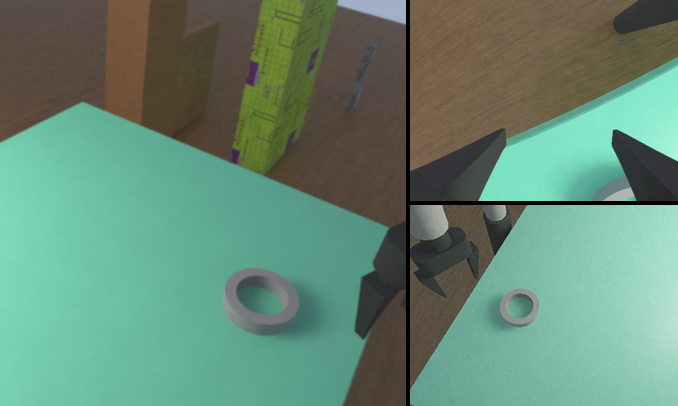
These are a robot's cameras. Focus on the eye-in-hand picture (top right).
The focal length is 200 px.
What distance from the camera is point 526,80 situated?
0.88 metres

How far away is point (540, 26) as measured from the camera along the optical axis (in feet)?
2.67

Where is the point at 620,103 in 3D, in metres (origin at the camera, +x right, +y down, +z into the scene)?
(0.082, 0.004, 0.206)

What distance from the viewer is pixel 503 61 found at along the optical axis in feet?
2.86

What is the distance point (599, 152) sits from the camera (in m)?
0.22

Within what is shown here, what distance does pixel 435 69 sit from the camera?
922mm

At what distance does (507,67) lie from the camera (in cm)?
87.4

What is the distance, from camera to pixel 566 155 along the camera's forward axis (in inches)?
9.01

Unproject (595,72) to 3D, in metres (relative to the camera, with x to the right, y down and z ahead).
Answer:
(0.218, -0.119, 0.834)

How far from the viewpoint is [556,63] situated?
844 millimetres

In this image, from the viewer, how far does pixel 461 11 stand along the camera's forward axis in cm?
83.5
